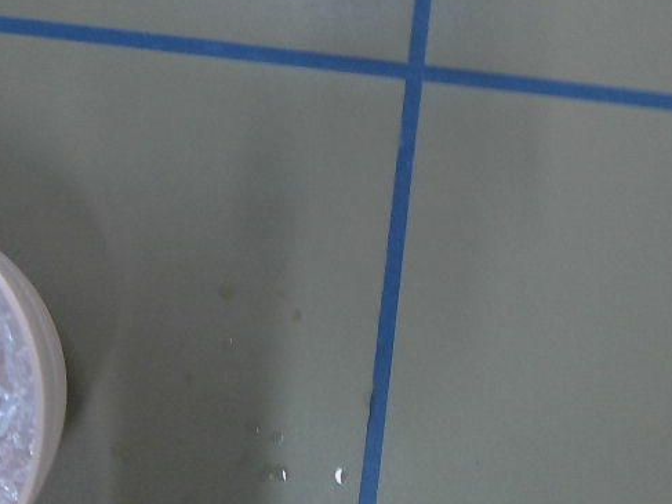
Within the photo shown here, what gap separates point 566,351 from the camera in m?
0.372

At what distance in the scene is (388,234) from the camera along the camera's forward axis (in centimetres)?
37.5

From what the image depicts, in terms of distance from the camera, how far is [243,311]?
0.375m

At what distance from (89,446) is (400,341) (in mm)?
188

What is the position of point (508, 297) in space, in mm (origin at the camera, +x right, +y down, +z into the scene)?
(101, 27, 373)

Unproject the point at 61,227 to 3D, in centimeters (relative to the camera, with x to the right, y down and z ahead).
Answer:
(-16.0, -1.5, 37.7)

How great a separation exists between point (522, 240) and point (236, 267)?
0.553 feet

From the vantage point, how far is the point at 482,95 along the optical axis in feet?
1.233

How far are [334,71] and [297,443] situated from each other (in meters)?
0.219

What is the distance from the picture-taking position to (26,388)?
332 millimetres

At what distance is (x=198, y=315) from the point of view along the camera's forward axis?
1.229 ft

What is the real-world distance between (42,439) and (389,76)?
26.2 centimetres

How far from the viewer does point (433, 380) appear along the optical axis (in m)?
0.372

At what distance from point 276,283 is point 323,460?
10.5 cm

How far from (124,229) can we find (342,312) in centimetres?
13.6

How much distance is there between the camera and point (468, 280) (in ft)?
1.226

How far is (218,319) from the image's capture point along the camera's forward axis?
374 mm

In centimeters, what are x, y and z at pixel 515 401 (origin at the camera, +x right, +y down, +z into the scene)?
(10.4, 8.6, 37.2)
